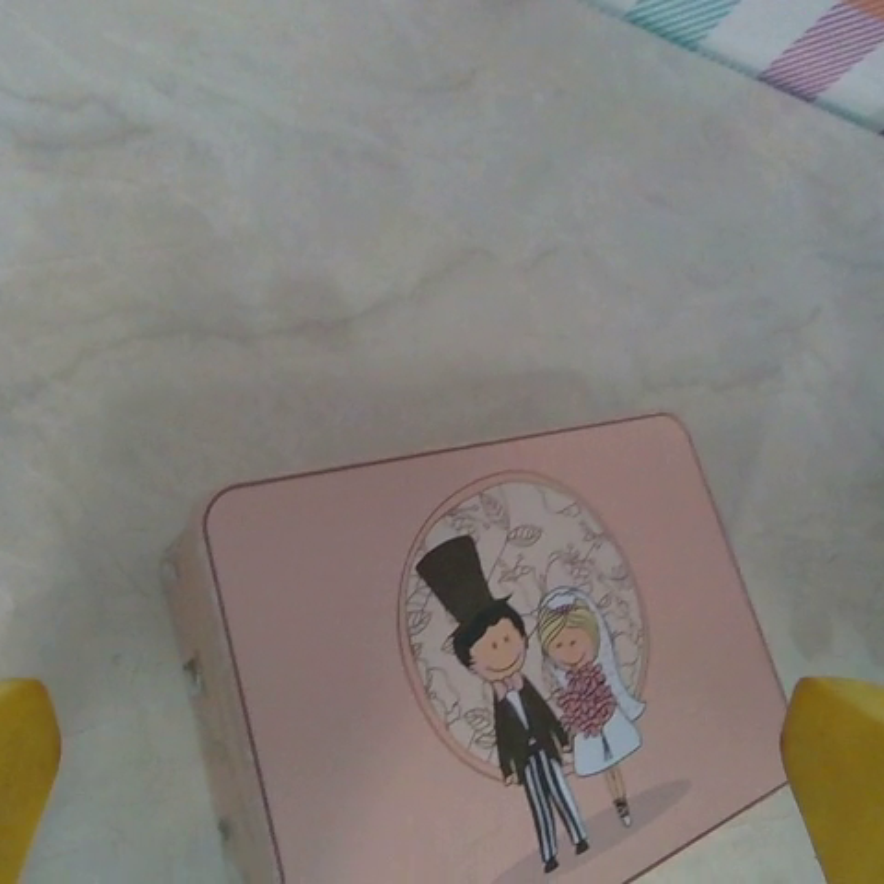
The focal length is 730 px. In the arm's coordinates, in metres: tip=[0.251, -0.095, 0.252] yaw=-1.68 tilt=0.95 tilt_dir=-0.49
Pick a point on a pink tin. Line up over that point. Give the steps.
Pink tin: at (479, 663)
Where the gripper would land: (142, 742)
Offset right in the image ≈ 0.102 m
Offset up in the image ≈ 0.025 m
Image right, in the arm's axes = (cos(yaw), sin(yaw)) = (cos(-1.68), sin(-1.68)) = (-0.109, -0.994)
Image up, in the arm's axes = (-sin(yaw), cos(yaw)) = (0.994, -0.109)
Move = offset right × image right + offset up × image up = 0.102 × (-0.109, -0.994) + 0.025 × (0.994, -0.109) = (0.014, -0.104) m
Target = tip + move = (0.251, -0.095) + (0.014, -0.104) = (0.265, -0.199) m
Length of the move = √(0.014² + (-0.104)²) = 0.105 m
Lined up to begin with (within 0.02 m)? 0.105 ≥ 0.02, so no
